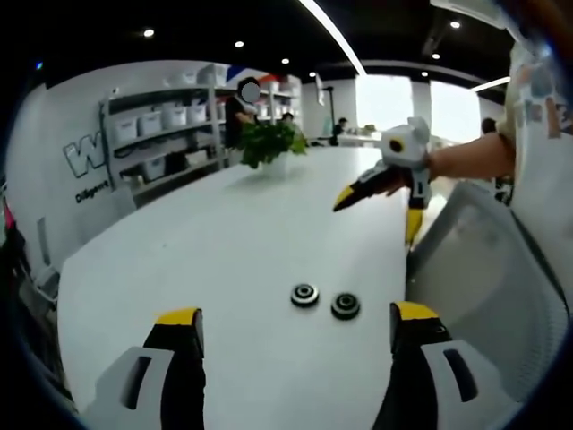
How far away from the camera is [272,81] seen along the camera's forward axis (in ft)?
9.74

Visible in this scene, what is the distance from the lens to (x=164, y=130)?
162.8 centimetres

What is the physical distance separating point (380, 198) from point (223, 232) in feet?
1.71

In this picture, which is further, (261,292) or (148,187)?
(148,187)

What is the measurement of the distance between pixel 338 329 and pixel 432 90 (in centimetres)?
567.1

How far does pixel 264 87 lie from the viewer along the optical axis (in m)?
2.99

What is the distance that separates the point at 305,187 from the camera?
761mm

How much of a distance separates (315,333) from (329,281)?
10.5 centimetres

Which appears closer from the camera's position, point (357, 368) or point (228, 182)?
point (357, 368)

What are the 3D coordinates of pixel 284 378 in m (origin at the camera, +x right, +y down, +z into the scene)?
(-0.011, 0.194, 0.173)

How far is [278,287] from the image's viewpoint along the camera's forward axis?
0.32 m

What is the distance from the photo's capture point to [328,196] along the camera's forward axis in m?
0.66

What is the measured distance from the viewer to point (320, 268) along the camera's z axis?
34.9 cm

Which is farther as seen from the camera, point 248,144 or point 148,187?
point 148,187

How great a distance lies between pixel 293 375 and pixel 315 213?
17.19 inches

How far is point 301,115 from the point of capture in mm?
4252

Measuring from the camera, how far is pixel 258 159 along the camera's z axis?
866mm

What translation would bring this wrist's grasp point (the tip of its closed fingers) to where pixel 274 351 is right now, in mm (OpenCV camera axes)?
(-29, 117, 94)

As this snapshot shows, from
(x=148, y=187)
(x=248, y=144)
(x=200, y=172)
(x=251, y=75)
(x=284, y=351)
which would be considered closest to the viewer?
(x=284, y=351)

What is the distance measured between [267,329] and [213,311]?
100mm

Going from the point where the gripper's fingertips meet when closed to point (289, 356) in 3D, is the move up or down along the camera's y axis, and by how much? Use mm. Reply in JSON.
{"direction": "down", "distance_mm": 119}

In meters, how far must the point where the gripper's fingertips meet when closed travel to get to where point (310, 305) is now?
0.18

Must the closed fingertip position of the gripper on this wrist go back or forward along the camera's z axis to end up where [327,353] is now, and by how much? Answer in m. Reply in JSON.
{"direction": "forward", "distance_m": 0.086}

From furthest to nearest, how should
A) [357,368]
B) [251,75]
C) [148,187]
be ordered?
[251,75] → [148,187] → [357,368]

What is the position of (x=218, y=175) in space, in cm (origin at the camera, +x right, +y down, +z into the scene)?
(-48.9, -29.6, 116.1)

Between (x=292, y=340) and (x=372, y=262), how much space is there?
218mm

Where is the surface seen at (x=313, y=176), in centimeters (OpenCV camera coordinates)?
(9.9, -21.4, 90.3)
